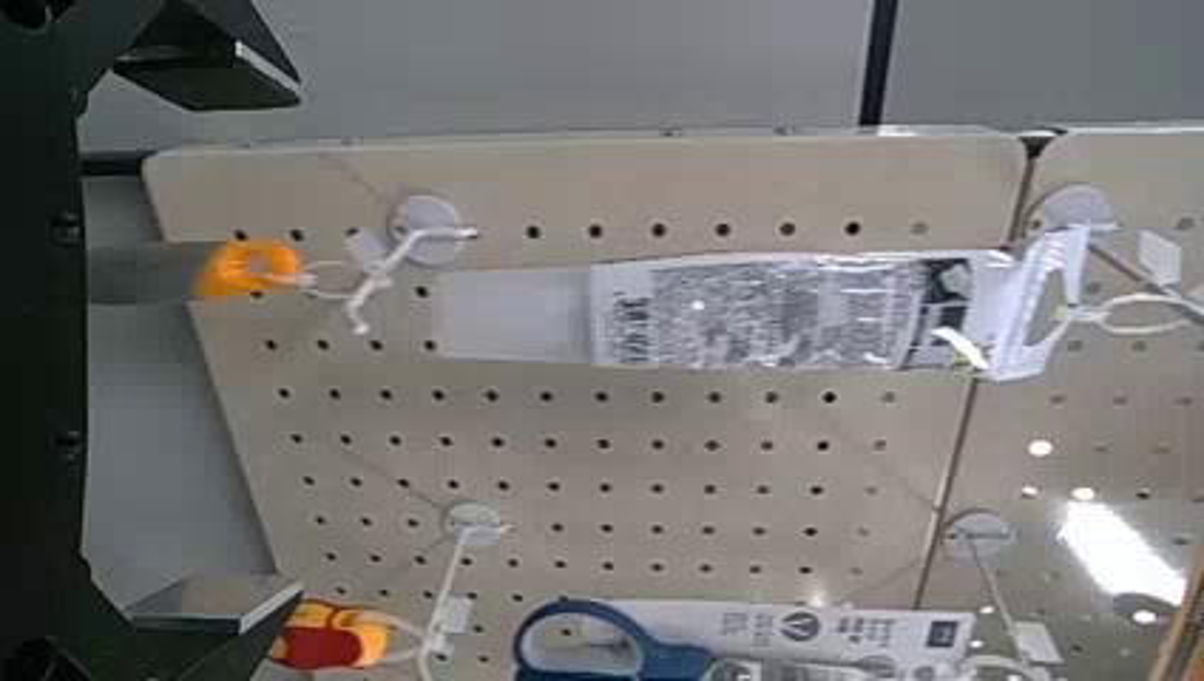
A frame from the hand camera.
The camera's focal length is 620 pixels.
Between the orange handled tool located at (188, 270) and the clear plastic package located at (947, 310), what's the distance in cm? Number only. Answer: 26.2
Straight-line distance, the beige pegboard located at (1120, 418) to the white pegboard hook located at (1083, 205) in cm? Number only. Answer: 11.8
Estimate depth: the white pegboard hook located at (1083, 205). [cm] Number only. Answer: 26.1
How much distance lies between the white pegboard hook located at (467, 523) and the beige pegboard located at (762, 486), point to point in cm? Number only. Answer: 17.0
